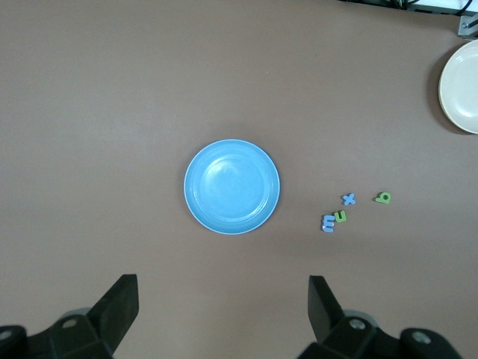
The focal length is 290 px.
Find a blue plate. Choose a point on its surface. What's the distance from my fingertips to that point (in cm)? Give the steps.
Where the fingertips would meet: pixel (223, 292), depth ≈ 16.4 cm
Blue plate: pixel (231, 181), depth ≈ 62.2 cm
Ahead = object depth - fingertip depth = 62.2 - 16.4 = 45.8 cm
Right of the fingertips ≈ -1.0 cm
Down from the fingertips ≈ -6.5 cm
Total distance = sqrt(ahead^2 + right^2 + down^2) = sqrt(45.8^2 + (-1.0)^2 + (-6.5)^2) = 46.3 cm
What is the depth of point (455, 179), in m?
0.645
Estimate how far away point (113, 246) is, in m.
0.629
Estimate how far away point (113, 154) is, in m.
0.615
